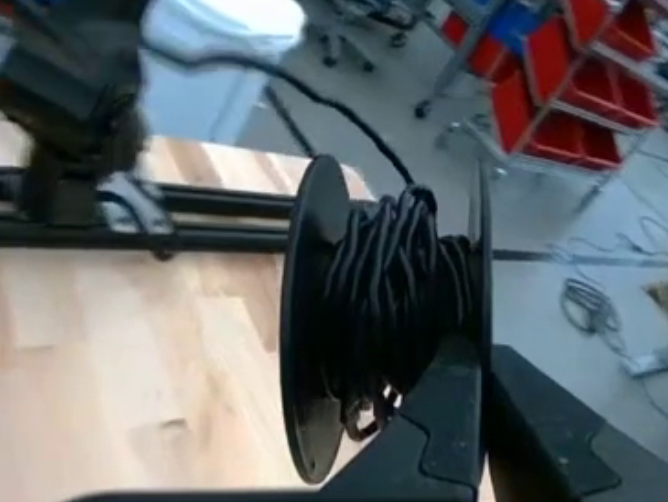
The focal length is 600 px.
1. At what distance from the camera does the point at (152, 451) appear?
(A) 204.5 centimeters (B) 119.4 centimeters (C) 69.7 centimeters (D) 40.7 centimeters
(D)
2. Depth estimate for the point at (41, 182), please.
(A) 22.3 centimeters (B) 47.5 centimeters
(B)
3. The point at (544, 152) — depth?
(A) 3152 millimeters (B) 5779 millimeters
(A)
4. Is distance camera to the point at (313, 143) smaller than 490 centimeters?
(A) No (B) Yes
(B)
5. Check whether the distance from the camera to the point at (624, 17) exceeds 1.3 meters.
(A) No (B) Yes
(B)
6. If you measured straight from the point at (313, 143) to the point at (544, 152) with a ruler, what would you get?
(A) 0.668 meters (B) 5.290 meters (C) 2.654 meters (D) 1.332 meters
(D)
